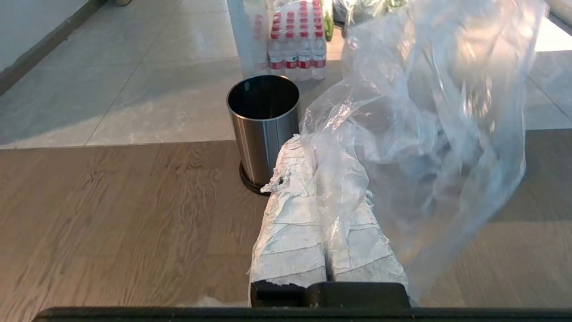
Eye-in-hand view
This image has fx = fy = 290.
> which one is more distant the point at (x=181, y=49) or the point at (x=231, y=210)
The point at (x=181, y=49).
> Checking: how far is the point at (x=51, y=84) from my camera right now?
1.407 metres.
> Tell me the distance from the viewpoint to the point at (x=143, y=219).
0.872 metres.
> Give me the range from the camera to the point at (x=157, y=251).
0.802 metres.
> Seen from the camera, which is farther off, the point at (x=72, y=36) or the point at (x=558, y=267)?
The point at (x=72, y=36).
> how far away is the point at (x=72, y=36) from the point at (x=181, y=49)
0.790 metres.
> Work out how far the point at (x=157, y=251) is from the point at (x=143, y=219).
0.126 metres.
